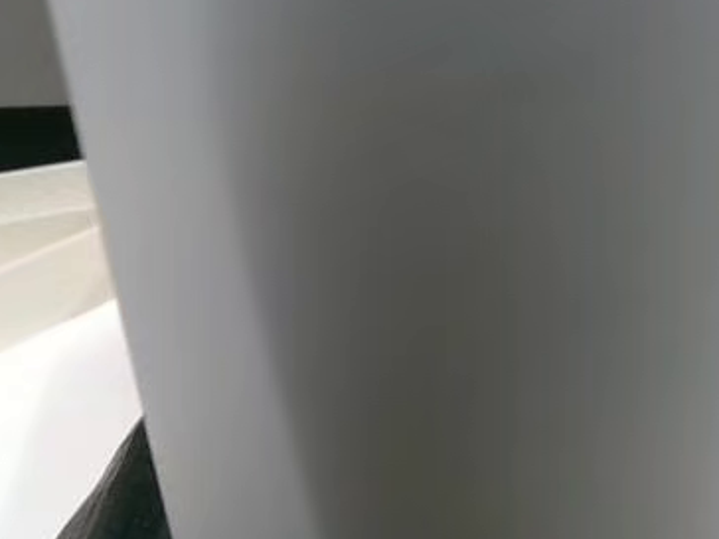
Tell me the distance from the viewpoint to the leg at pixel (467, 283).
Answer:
5 centimeters.
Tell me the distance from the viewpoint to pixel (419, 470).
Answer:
6 centimeters.
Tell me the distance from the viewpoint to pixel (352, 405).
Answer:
5 centimeters.
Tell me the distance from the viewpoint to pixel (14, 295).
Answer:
32 centimeters.
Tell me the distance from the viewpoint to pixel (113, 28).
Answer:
5 centimeters.
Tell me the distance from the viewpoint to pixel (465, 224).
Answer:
5 centimeters.
